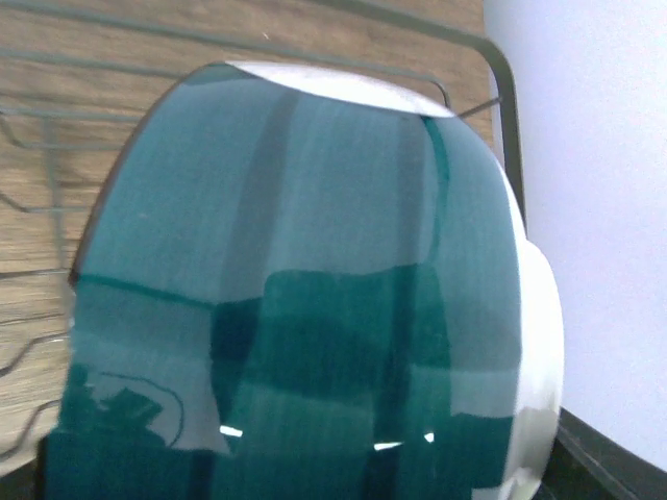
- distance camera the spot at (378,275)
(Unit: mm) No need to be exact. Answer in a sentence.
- The spot at (378,275) sits about 66 mm away.
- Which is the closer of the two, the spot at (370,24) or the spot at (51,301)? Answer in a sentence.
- The nearer one is the spot at (51,301).
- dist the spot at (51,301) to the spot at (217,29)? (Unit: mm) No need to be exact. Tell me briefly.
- Around 184 mm, point to point.
